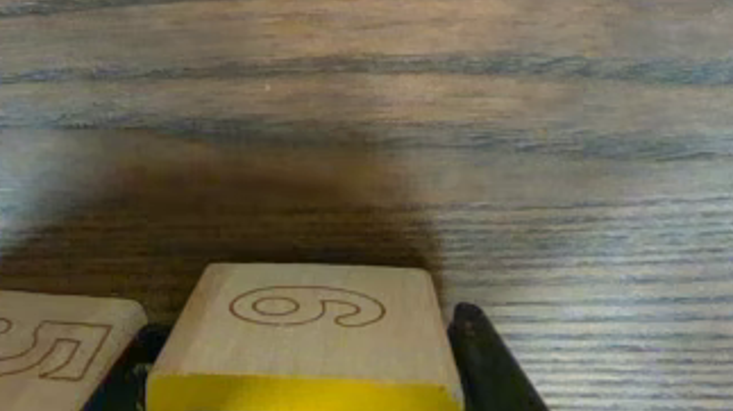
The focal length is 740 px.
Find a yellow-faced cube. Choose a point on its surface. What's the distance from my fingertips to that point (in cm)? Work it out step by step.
Where the fingertips would meet: at (286, 364), depth ≈ 9.5 cm
Yellow-faced cube: at (305, 398), depth ≈ 7.3 cm
Ahead = object depth − fingertip depth = 7.3 − 9.5 = -2.2 cm
Right of the fingertips ≈ 0.2 cm
Down from the fingertips ≈ -0.4 cm
Total distance = √(ahead² + right² + down²) = √((-2.2)² + 0.2² + (-0.4)²) = 2.2 cm
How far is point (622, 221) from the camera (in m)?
0.097
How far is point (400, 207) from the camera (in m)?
0.099
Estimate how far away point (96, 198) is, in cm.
10.3
